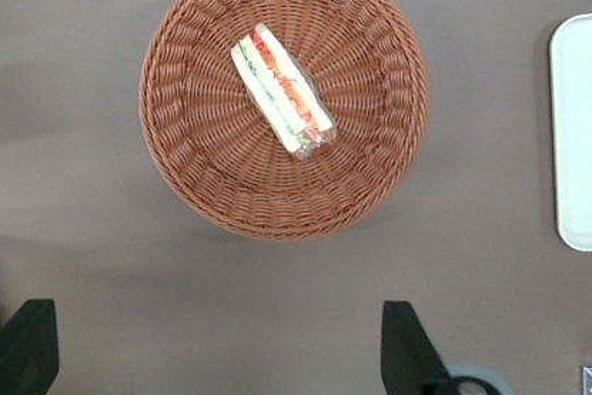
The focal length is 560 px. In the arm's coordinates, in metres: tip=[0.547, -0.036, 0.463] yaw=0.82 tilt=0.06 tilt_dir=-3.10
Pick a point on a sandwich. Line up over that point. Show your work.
Sandwich: pixel (283, 91)
Where the gripper would land: (268, 128)
Gap right in the image ≈ 0.016 m
Gap up in the image ≈ 0.044 m
Image right, in the arm's axes = (cos(yaw), sin(yaw)) = (cos(0.82), sin(0.82)) = (0.682, 0.731)
Image up, in the arm's axes = (-sin(yaw), cos(yaw)) = (-0.731, 0.682)
Move = gap right × image right + gap up × image up = 0.016 × (0.682, 0.731) + 0.044 × (-0.731, 0.682) = (-0.021, 0.042) m
Goal = tip + move = (0.547, -0.036) + (-0.021, 0.042) = (0.526, 0.006) m
Length of the move = √((-0.021)² + 0.042²) = 0.047 m
Lined up to begin with (within 0.02 m)? 0.047 ≥ 0.02, so no
